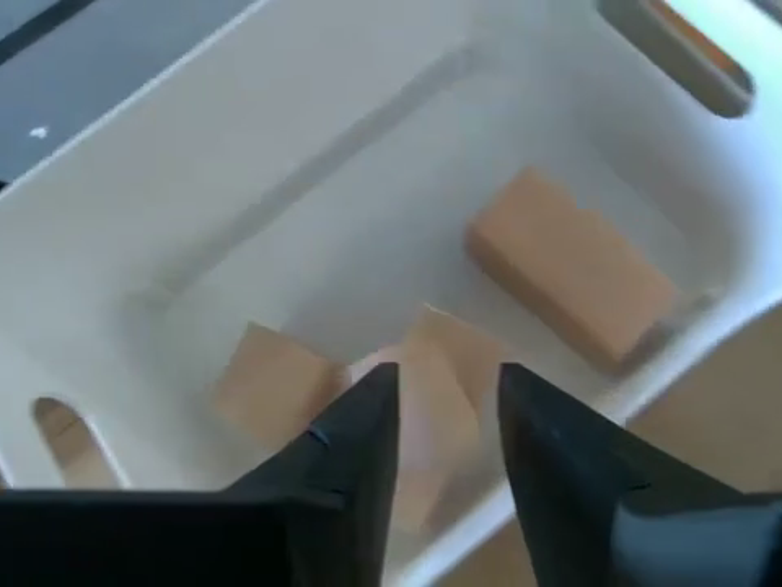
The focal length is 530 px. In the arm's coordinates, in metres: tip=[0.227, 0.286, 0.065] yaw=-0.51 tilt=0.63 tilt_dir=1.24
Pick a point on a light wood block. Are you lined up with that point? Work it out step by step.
Light wood block: pixel (437, 349)
Where the gripper would land if lowered straight down: (464, 407)
Gap right in the picture ~ -0.008 m
Gap up in the picture ~ 0.017 m
Picture right, in the arm's axes = (cos(yaw), sin(yaw)) = (cos(-0.51), sin(-0.51)) = (0.873, -0.488)
Picture up, in the arm's axes = (-sin(yaw), cos(yaw)) = (0.488, 0.873)
Move = gap right * picture right + gap up * picture up = -0.008 * (0.873, -0.488) + 0.017 * (0.488, 0.873) = (0.001, 0.019) m
Target = tip + move = (0.227, 0.286) + (0.001, 0.019) = (0.228, 0.305) m
Length of the move = sqrt(0.001**2 + 0.019**2) = 0.019 m
Lined up (within 0.02 m)? 0.019 < 0.02, so yes
